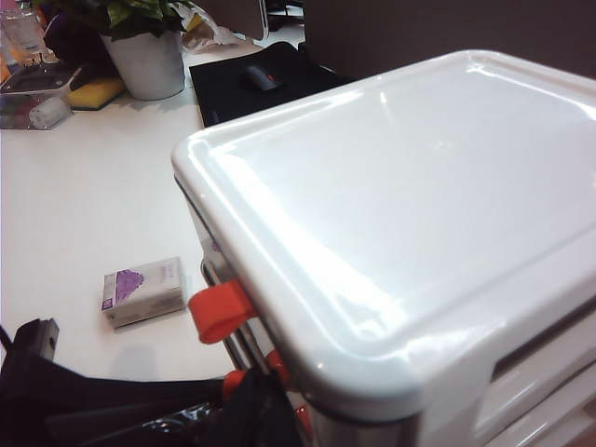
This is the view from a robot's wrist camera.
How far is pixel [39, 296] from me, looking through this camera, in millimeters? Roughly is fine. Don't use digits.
Four hundred sixty-one millimetres.
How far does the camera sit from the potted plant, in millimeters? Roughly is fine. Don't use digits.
Eight hundred seventeen millimetres.
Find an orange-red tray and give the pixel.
No orange-red tray in view.
